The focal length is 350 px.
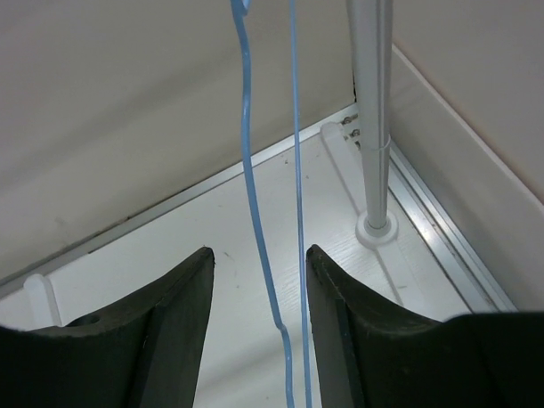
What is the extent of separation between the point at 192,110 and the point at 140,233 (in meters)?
0.238

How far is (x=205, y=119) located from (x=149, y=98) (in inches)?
3.56

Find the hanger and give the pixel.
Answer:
(248,168)

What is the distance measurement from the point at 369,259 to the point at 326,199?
0.113m

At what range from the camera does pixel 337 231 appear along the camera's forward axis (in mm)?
525

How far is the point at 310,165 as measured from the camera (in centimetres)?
57.7

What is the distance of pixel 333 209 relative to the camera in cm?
53.9

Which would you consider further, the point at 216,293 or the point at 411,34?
the point at 216,293

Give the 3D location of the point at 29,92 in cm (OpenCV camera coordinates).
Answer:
(-26.4, -12.2, 37.9)

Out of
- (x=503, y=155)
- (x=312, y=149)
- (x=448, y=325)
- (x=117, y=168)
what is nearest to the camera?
(x=448, y=325)

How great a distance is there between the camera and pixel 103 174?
0.519 metres

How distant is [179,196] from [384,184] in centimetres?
38.6

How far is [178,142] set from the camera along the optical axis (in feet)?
1.736

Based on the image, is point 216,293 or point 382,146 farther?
point 216,293

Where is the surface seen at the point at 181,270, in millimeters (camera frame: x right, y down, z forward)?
(-29, 21, 113)

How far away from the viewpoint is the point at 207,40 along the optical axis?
41.7 centimetres

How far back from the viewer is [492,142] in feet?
1.162

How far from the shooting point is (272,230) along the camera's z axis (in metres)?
0.548
